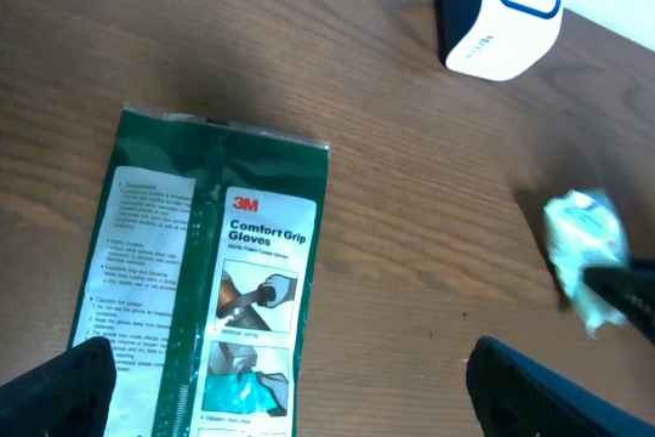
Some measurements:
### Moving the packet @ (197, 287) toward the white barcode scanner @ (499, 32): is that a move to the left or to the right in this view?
Right.

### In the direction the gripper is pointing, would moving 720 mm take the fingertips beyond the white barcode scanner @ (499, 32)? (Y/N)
Y.

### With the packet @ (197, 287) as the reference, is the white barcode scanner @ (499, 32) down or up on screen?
Up.

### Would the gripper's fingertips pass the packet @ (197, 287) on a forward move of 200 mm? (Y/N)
Y.

